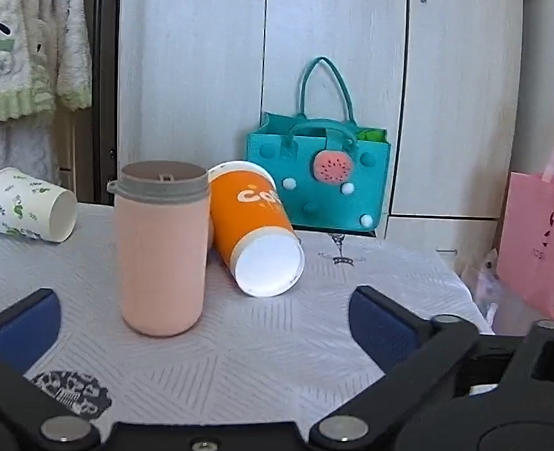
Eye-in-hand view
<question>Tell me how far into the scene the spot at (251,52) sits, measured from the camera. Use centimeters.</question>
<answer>Roughly 103.8 cm.</answer>
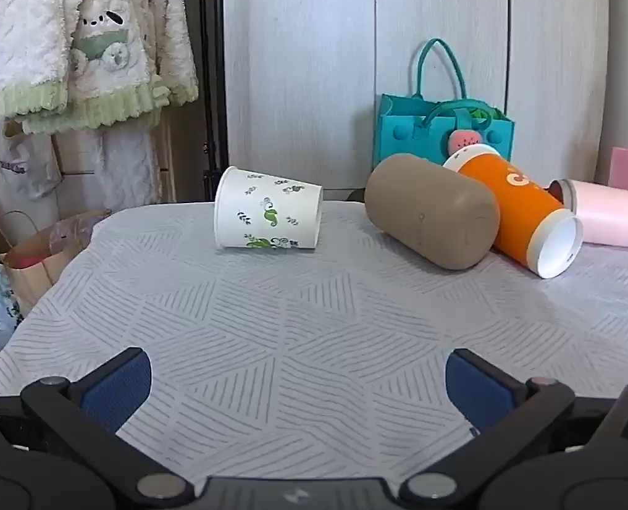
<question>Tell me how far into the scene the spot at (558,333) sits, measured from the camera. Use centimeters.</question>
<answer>Roughly 28.1 cm.</answer>
